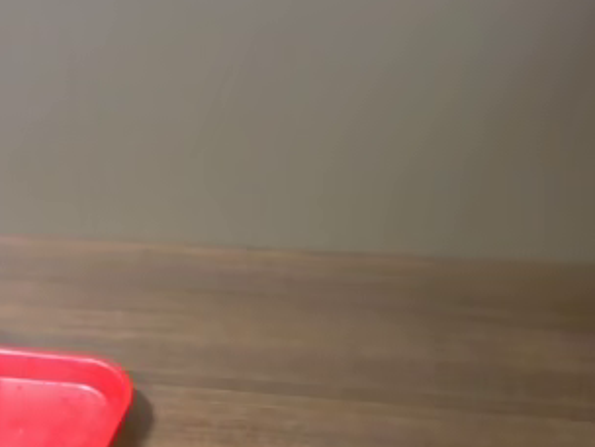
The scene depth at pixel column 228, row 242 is twenty-five inches.
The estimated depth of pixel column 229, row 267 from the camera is twenty-four inches.
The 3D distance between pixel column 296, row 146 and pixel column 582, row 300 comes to twelve inches.
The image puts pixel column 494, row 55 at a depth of twenty-two inches.
